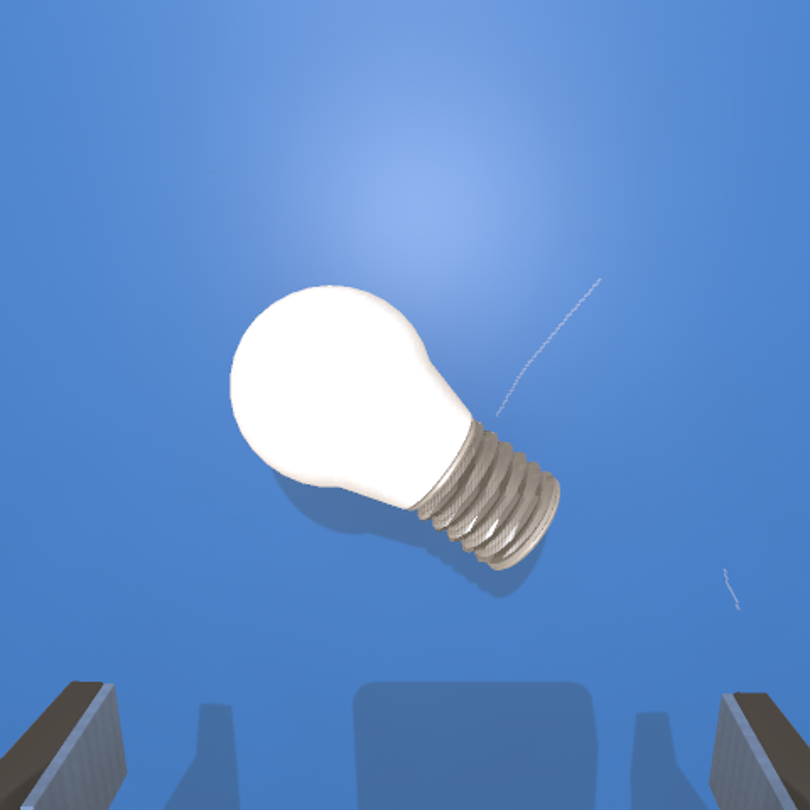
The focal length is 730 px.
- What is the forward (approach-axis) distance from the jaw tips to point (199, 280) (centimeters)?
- Approx. 6.2 cm
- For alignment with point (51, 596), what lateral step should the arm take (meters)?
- Left 0.100 m
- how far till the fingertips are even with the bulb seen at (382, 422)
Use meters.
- Approx. 0.024 m
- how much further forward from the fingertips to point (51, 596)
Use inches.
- Approx. 2.4 in
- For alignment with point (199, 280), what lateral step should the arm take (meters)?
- Left 0.053 m
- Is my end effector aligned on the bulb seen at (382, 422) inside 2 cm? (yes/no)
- No
